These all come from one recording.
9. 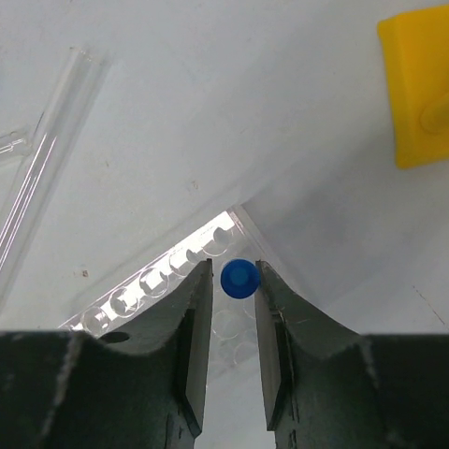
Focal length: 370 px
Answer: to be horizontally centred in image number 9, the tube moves right.
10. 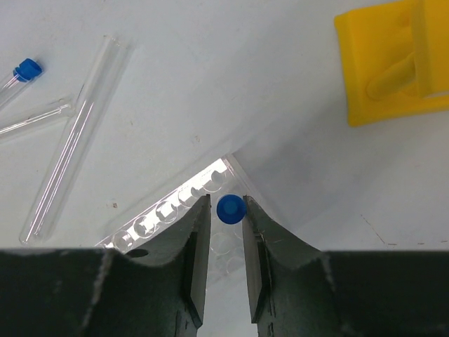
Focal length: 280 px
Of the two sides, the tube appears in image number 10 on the left.
